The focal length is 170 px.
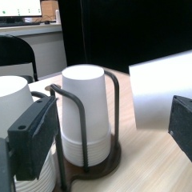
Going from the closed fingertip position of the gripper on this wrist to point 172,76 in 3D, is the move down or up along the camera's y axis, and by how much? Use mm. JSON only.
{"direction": "up", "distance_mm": 22}

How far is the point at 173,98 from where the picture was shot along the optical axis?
0.098 meters

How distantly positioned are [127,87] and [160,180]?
326 mm

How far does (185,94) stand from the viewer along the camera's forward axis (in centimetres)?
12.5

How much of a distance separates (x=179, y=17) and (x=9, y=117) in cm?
117.4

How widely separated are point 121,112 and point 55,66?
1.528 metres

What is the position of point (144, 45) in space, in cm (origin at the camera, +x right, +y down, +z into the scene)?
(35.8, -37.6, 128.2)

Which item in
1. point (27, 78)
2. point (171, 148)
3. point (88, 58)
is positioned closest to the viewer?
point (171, 148)

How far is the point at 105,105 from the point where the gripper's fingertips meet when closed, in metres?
0.122

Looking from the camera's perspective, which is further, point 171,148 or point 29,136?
point 171,148

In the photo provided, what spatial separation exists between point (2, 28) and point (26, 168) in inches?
64.79

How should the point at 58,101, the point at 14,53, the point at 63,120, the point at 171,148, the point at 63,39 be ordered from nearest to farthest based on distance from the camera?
the point at 63,120 < the point at 171,148 < the point at 58,101 < the point at 14,53 < the point at 63,39

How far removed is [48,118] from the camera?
81mm

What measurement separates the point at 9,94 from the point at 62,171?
114mm

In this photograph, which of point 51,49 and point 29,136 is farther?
point 51,49

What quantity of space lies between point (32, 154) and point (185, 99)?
0.079 metres

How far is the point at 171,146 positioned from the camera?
0.302 m

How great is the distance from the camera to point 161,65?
0.136 m

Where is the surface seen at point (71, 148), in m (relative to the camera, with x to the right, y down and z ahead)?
(-0.034, 0.073, 0.242)

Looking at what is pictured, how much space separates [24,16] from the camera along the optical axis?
1.737m

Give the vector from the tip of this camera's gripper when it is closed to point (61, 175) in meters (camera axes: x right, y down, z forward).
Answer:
(-0.051, 0.089, 0.096)

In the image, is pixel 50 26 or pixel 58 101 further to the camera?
pixel 50 26

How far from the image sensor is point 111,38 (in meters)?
1.477

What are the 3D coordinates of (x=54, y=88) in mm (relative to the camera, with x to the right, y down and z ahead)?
(-51, -9, 214)

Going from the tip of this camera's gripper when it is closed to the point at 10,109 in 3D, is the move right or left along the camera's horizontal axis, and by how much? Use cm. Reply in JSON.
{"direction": "left", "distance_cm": 8.5}

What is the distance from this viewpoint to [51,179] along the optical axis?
0.702 feet

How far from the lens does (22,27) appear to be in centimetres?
147.9
